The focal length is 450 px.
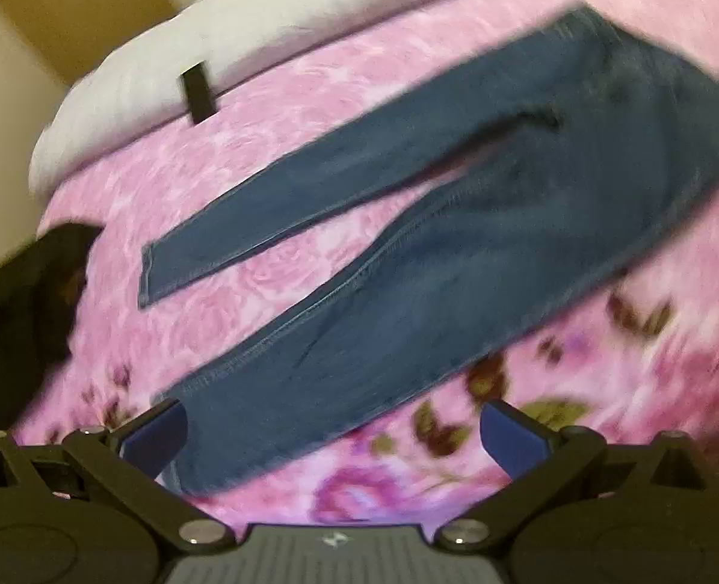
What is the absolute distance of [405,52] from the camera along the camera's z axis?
74.7 cm

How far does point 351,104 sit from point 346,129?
3.04 inches

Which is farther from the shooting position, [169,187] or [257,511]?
[169,187]

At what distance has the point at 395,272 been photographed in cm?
48.5

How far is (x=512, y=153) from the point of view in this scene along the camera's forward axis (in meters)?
0.506

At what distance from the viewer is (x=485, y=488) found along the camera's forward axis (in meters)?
0.344

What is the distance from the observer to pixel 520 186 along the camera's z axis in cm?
47.6

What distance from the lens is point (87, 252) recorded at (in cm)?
79.4

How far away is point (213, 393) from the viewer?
19.61 inches

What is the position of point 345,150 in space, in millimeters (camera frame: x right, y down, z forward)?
(-20, -213, 647)

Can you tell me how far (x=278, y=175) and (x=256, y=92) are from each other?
1.095 ft

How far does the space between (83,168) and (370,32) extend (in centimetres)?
81.5

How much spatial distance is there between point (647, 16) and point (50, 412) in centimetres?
129.1

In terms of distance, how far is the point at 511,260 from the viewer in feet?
1.424

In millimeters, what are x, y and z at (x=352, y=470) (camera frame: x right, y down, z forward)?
(-6, 167, 394)

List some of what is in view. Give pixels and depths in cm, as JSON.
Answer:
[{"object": "jeans", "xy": [464, 248], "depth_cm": 46.2}, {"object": "pink bedspread", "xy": [284, 122], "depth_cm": 75.9}]

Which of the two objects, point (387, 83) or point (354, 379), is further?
point (387, 83)

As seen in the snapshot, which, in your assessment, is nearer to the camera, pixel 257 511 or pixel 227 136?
pixel 257 511
